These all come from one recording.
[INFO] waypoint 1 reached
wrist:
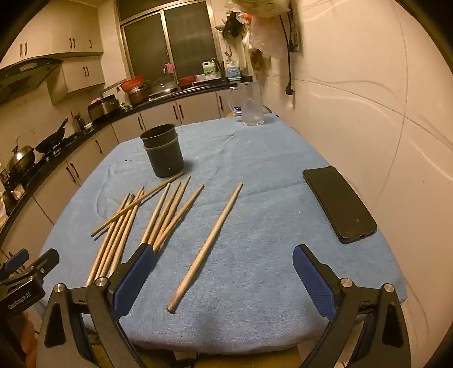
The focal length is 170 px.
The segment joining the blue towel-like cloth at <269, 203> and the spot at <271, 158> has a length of 15.1 centimetres.
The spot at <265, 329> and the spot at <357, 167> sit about 46.3 centimetres from each other.
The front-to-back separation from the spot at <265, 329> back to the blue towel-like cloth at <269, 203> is 14.1 centimetres.
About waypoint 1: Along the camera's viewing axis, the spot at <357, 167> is 37.5 centimetres out.
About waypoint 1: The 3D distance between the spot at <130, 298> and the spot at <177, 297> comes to 11.3 centimetres.
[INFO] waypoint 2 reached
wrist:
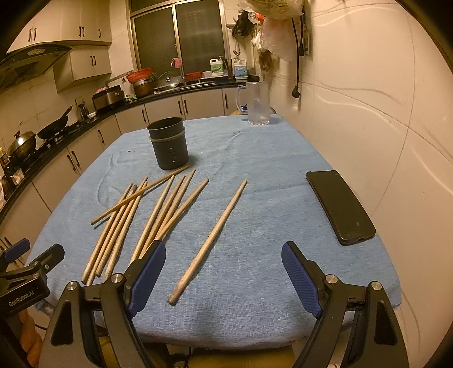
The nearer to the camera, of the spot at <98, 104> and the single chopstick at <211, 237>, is the single chopstick at <211, 237>.
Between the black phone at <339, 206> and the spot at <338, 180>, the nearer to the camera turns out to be the black phone at <339, 206>.
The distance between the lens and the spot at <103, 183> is 36.6 centimetres.
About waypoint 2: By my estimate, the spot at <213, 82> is 150.3 centimetres from the camera.
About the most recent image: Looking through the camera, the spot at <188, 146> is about 46.2 centimetres away.
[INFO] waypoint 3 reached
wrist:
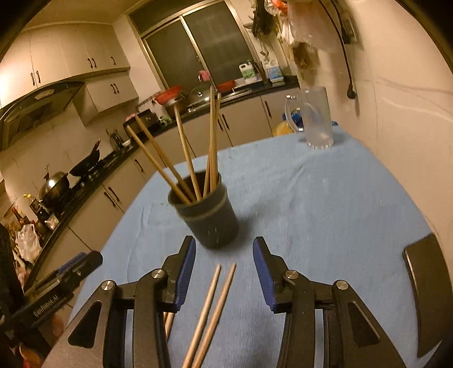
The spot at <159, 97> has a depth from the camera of 156.0 centimetres.
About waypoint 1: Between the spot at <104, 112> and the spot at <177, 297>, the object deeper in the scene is the spot at <104, 112>.
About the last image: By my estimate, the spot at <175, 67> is 156.9 centimetres from the camera.
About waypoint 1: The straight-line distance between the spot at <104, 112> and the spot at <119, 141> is 37.3 centimetres.
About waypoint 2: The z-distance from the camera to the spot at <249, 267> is 19.0 centimetres.
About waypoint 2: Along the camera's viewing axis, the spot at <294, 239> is 21.3 centimetres out.
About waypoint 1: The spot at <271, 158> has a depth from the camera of 38.2 centimetres.
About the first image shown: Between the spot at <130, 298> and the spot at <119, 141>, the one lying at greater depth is the spot at <119, 141>.
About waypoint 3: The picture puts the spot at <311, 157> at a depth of 36.5 centimetres.
